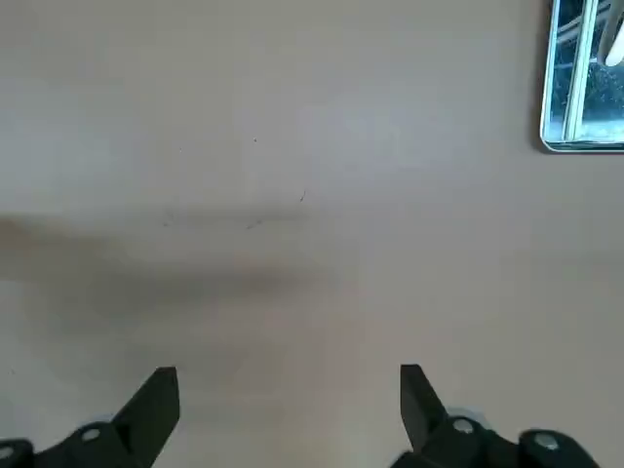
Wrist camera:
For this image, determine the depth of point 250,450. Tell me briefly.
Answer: Point 250,450 lies at roughly 59.0 centimetres from the camera.
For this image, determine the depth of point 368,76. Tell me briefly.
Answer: Point 368,76 lies at roughly 49.1 centimetres from the camera.
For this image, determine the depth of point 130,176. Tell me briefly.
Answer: Point 130,176 lies at roughly 51.8 centimetres from the camera.
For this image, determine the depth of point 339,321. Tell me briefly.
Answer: Point 339,321 lies at roughly 55.0 centimetres from the camera.
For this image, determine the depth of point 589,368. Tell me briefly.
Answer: Point 589,368 lies at roughly 55.6 centimetres from the camera.
